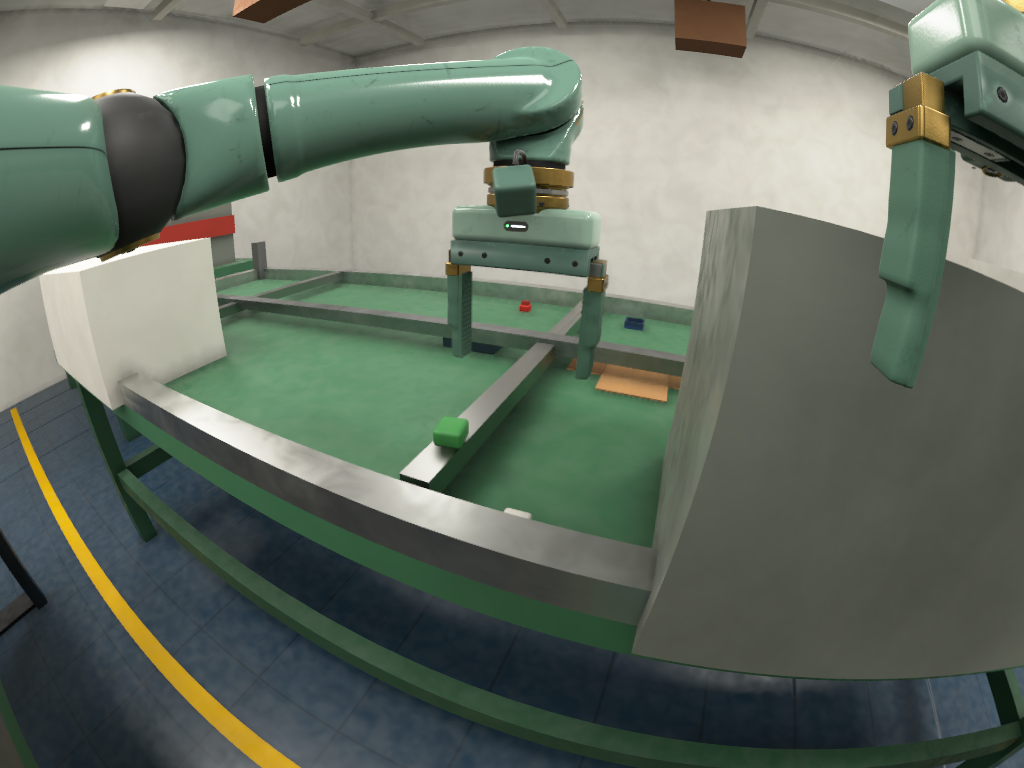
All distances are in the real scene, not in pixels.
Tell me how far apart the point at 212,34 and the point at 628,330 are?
18.759ft

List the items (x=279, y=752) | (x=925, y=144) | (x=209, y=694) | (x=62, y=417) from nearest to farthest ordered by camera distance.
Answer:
(x=925, y=144) < (x=279, y=752) < (x=209, y=694) < (x=62, y=417)

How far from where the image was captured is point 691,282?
4.932 metres

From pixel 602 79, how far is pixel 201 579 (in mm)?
5894

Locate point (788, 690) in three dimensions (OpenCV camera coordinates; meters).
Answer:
(0.831, 0.922, 0.875)

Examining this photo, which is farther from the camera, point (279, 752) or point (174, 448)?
point (279, 752)

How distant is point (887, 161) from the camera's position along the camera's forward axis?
3.324 m

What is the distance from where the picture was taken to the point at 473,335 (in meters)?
0.885

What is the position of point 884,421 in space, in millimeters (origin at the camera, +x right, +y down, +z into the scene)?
(197, 20, 168)

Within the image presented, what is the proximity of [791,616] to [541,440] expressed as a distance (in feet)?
1.358

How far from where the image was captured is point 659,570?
29.3 centimetres

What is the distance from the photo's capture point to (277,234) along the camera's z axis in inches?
196.37

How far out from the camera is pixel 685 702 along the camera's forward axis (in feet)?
2.985

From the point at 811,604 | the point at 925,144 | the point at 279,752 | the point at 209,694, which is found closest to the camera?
the point at 925,144

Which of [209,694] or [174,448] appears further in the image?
[209,694]

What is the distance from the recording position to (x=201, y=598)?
1.097 meters

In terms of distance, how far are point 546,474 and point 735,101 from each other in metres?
5.449

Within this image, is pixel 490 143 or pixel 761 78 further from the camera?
pixel 761 78

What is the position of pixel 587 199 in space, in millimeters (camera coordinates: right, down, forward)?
(944, -2308, 5008)

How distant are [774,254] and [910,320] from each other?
3.50 inches

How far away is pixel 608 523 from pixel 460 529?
0.570 ft

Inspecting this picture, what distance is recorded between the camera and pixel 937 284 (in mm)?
79

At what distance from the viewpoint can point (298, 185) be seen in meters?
5.084
